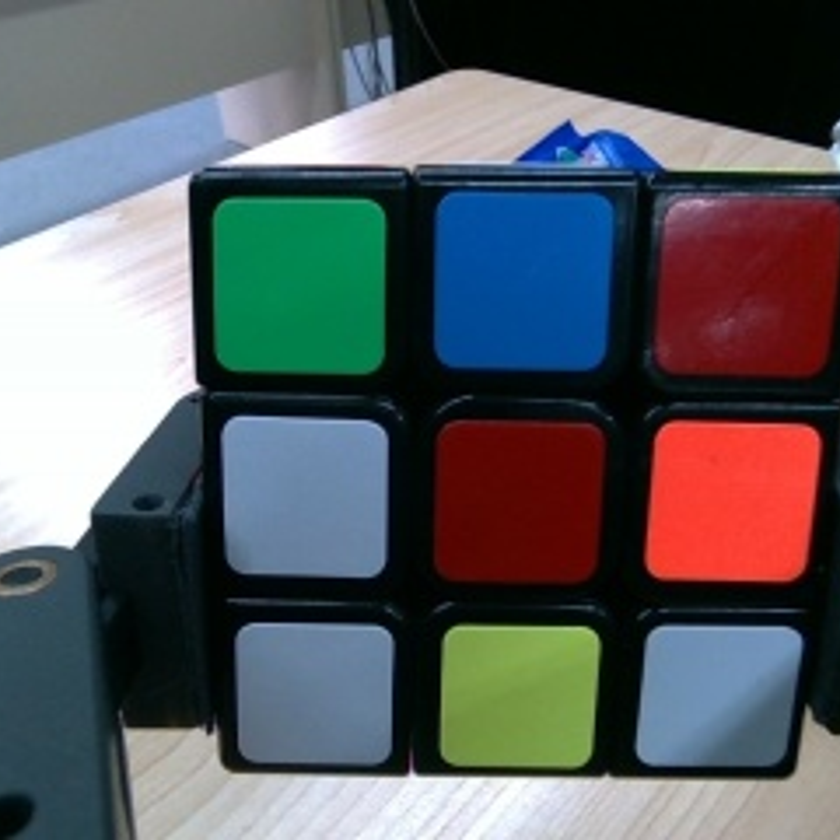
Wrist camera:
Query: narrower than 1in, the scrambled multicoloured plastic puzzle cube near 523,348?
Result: no
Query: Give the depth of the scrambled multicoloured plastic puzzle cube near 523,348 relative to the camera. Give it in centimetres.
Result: 7.5cm
